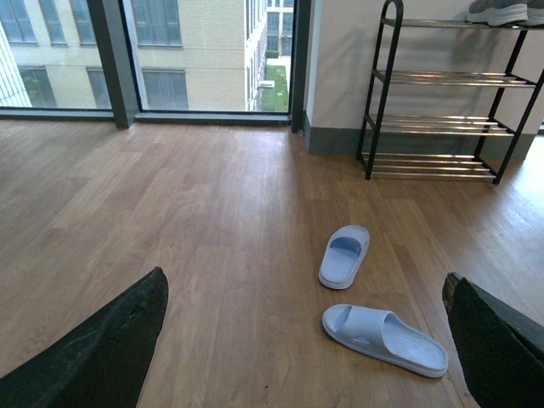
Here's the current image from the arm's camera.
Is the spot at (411,197) at a shallower depth than the spot at (388,373)?
no
What distance separates the spot at (19,149) from the spot at (488,148)?
roughly 1919 mm
Say how far the spot at (411,197) is from the spot at (388,373).
roughly 640 mm
